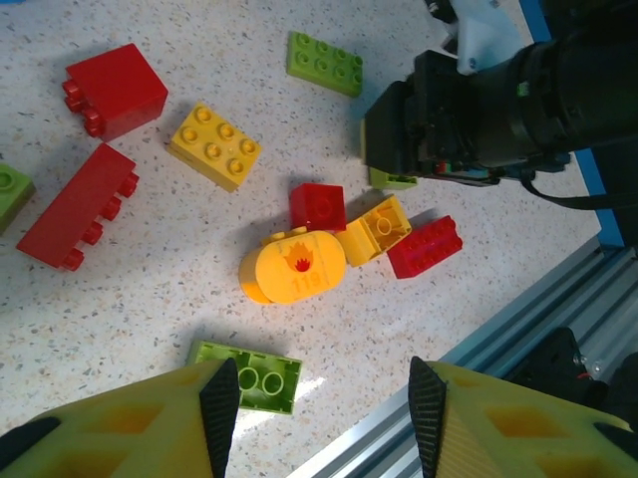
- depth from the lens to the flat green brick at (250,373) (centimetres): 23
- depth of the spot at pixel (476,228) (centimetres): 37
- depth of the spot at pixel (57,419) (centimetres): 6
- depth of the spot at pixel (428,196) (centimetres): 34
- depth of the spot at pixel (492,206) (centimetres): 39
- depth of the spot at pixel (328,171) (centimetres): 30
